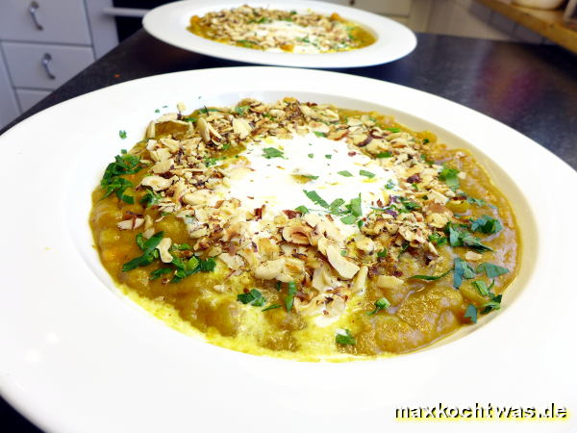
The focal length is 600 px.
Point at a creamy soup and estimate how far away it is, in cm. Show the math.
Location: (304, 230)
Edge pixels: (93, 207), (517, 253)
Size in the image = sqrt((517 - 93)^2 + (253 - 207)^2) = 426 px
Real size: about 18.0 cm
Depth = focal length * real size / size in the image = 600 * 18.0 / 426 = 25.4 cm
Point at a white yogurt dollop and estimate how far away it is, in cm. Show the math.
Location: (305, 161)
Edge pixels: (232, 174), (393, 178)
Size in the image = sqrt((393 - 232)^2 + (178 - 174)^2) = 161 px
Real size: about 7.6 cm
Depth = focal length * real size / size in the image = 600 * 7.6 / 161 = 28.3 cm
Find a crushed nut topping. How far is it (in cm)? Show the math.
Location: (294, 233)
Edge pixels: (141, 161), (479, 256)
Size in the image = sqrt((479 - 141)^2 + (256 - 161)^2) = 351 px
Real size: about 15.4 cm
Depth = focal length * real size / size in the image = 600 * 15.4 / 351 = 26.3 cm
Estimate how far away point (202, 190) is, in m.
0.265
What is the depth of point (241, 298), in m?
0.229
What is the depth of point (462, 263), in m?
0.248
